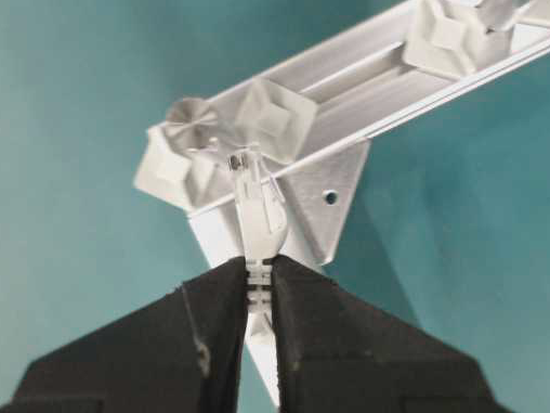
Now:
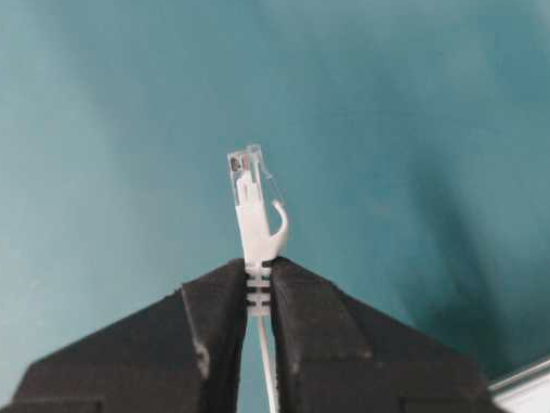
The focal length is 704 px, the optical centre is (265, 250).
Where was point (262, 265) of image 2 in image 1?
moved
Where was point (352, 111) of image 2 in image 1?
out of view
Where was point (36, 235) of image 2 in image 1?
out of view
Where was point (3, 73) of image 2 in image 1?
out of view
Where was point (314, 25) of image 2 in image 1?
out of view
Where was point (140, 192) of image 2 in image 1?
out of view
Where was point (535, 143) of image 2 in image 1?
out of view
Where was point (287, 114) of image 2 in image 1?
out of view
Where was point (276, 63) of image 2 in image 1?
out of view
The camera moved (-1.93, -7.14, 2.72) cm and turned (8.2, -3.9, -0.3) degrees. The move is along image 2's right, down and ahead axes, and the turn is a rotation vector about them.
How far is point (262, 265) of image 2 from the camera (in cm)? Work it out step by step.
Match in image 1: it moved, so can't triangulate
Estimated depth: about 15.8 cm
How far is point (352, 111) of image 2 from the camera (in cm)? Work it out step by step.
Match in image 1: out of view, so can't triangulate
Estimated depth: about 23.0 cm
